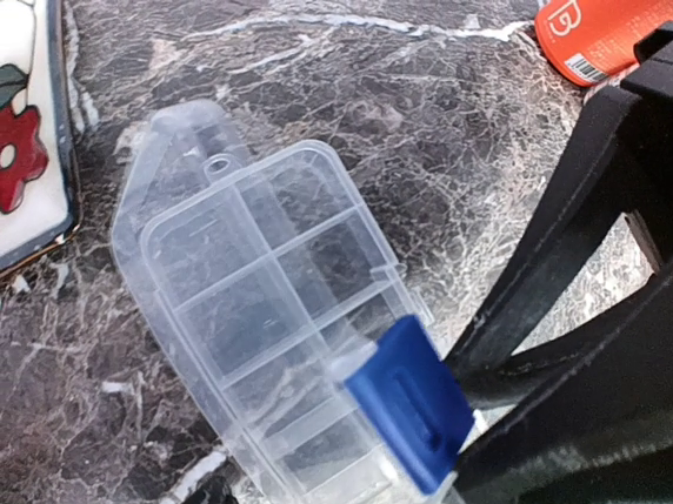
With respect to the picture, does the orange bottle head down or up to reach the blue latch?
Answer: Down.
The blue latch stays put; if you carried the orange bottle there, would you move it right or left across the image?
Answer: Left.
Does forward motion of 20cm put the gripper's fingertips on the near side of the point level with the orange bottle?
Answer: Nope.
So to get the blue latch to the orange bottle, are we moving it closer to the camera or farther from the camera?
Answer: Farther.
